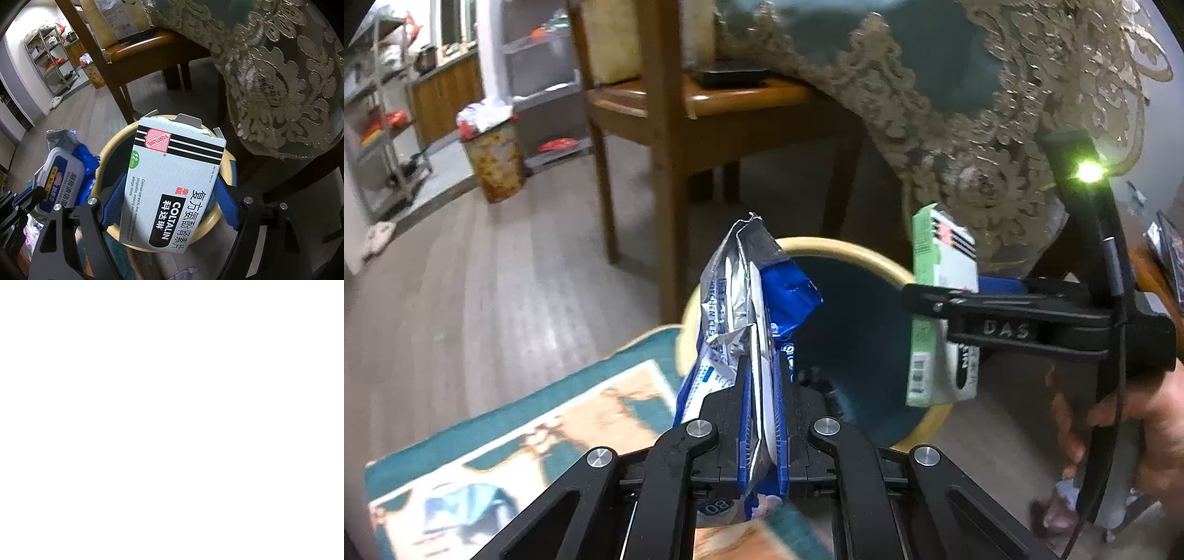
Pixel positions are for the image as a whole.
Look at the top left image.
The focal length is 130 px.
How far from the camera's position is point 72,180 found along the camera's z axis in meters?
0.134

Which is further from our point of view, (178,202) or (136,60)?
(136,60)

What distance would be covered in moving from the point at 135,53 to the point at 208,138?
0.259 m

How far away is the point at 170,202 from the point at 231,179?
12.3 centimetres

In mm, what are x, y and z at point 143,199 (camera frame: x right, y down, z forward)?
(-21, 46, 96)

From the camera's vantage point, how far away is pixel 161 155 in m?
0.095

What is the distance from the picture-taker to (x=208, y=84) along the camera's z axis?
0.784m

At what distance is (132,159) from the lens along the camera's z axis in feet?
0.309

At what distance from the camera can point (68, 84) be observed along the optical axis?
4.964ft

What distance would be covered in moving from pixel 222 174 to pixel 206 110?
0.518m

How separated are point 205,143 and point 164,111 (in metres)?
0.632

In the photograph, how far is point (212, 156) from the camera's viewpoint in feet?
0.323

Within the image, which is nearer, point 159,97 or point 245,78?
point 245,78

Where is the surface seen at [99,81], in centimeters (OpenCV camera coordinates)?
(-69.5, -58.1, 107.3)

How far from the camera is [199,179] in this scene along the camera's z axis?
9.8cm

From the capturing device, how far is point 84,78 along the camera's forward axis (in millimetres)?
1633

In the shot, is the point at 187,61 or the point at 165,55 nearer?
the point at 165,55

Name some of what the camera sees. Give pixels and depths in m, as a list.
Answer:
- bin (112, 151): 0.271 m
- box (172, 183): 0.097 m
